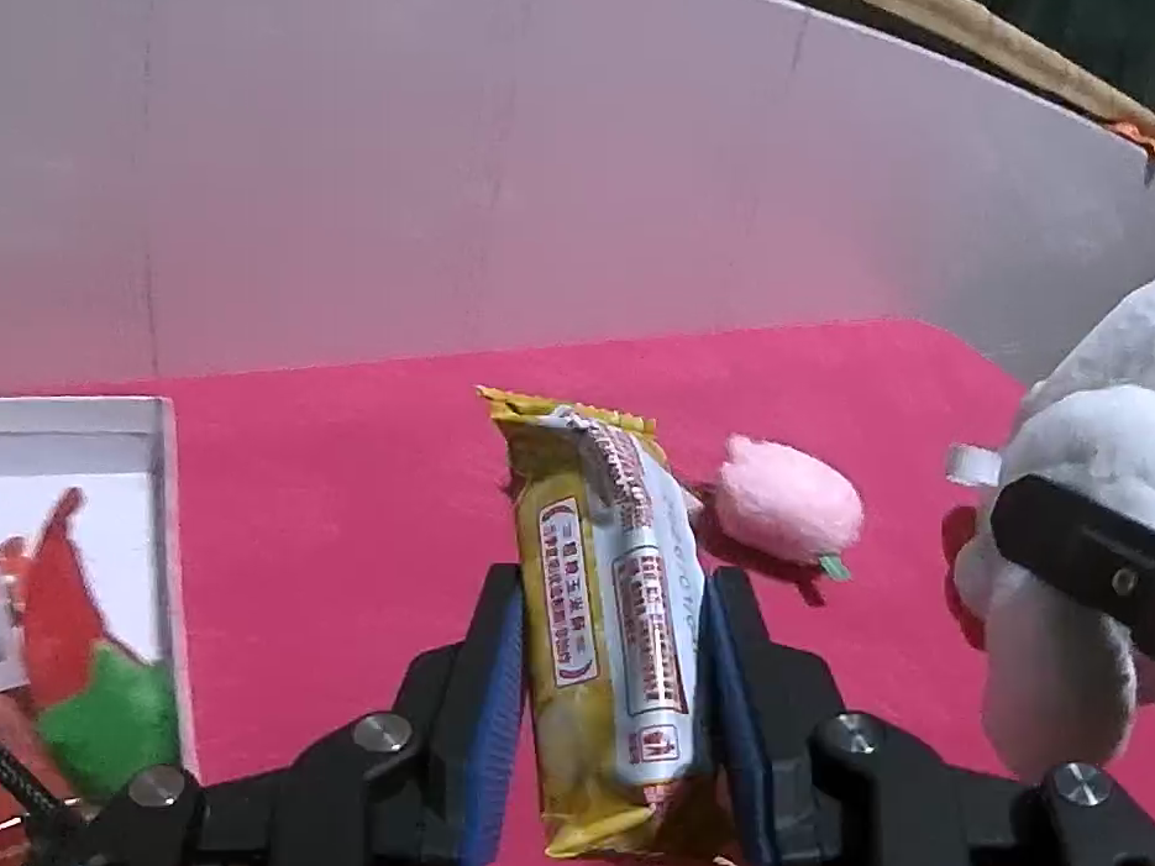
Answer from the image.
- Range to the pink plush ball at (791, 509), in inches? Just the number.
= 13.6
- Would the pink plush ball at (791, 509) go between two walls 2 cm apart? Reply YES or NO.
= NO
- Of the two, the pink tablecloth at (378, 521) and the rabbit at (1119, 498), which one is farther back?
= pink tablecloth
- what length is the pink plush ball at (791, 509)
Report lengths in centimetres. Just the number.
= 7.5
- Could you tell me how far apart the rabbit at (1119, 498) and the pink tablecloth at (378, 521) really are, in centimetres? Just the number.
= 29.2
